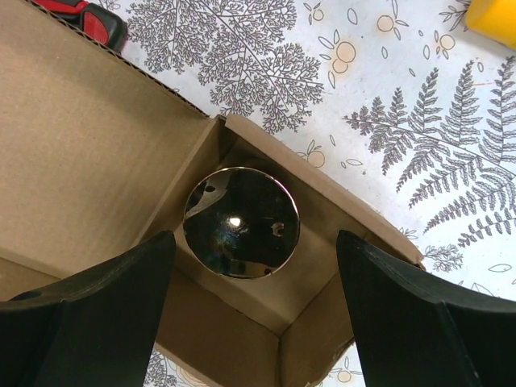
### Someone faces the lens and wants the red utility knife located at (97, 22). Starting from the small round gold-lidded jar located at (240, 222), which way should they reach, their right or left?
right

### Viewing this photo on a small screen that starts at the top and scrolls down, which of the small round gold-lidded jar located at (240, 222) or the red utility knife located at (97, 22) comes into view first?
the red utility knife

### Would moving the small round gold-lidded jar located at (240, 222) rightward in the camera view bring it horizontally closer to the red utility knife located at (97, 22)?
no

